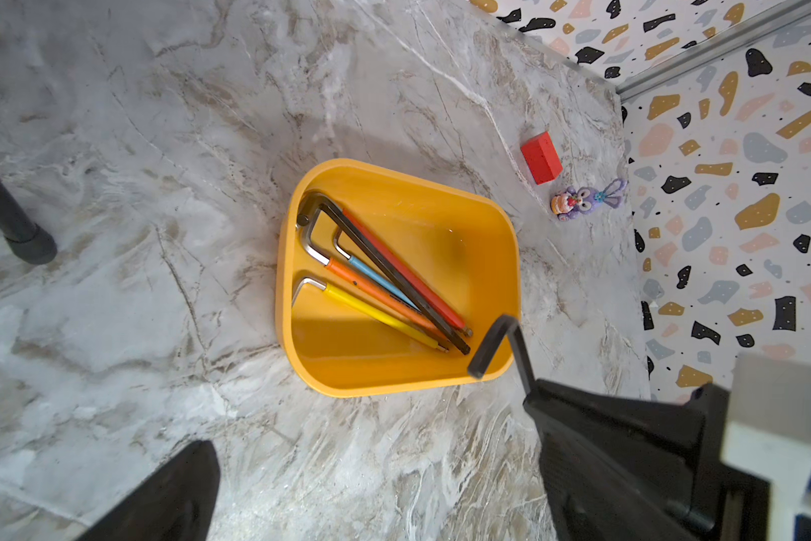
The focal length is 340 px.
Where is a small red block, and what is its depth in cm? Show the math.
Location: (541, 156)
Endpoints: (533, 138), (552, 180)
Size in pixels = √((552 − 533)² + (180 − 138)²) = 46 px
Real size ≈ 6.1 cm
Depth = focal length × real size ÷ size in pixels = 340 × 6.1 ÷ 46 = 45.1 cm
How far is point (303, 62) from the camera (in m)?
0.311
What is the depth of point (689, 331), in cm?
64.0
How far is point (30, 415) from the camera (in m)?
0.198
